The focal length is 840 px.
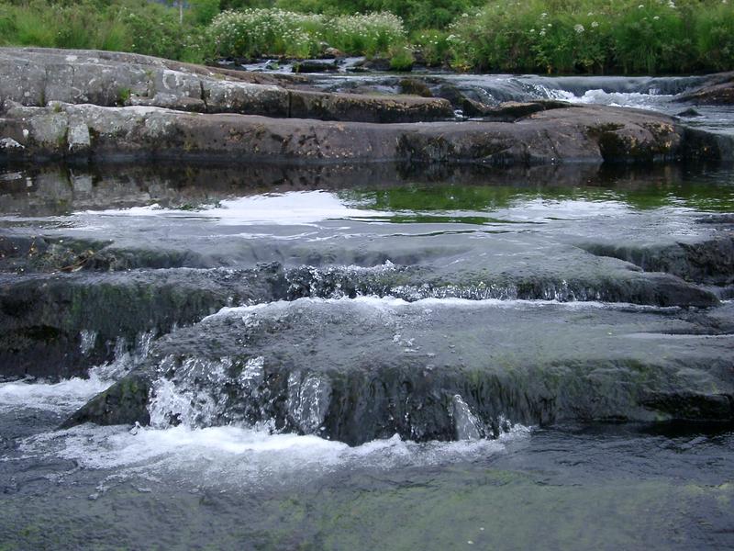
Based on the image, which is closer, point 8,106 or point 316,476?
point 316,476

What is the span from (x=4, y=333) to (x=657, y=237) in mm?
4364

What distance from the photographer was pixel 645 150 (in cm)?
1054

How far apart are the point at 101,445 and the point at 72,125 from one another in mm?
7567

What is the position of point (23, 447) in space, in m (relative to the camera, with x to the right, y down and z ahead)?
(-1.55, 0.77, 3.80)

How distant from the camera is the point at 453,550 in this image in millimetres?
2904

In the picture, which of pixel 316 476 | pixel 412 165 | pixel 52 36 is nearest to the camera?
pixel 316 476

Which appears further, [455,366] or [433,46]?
[433,46]

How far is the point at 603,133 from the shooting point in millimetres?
10508

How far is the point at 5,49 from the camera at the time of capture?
37.6 ft

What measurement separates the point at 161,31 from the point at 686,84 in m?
11.0

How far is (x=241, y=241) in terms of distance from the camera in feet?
19.9

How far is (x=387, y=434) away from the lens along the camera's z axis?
3775mm

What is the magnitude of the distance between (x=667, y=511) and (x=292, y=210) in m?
4.83

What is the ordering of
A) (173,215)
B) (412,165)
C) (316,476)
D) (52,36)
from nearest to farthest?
(316,476) → (173,215) → (412,165) → (52,36)

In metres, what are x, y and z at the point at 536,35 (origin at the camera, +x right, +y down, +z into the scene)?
(4.21, -5.97, 21.02)

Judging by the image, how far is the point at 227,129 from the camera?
10336 mm

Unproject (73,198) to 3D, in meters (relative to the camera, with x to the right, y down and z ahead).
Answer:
(-2.75, -0.72, 7.92)

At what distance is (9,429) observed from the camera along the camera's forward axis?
4.04m

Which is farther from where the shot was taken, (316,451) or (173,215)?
(173,215)

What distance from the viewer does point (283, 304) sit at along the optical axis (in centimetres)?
500

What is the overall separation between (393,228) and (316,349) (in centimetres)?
245

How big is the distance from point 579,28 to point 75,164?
44.6 feet
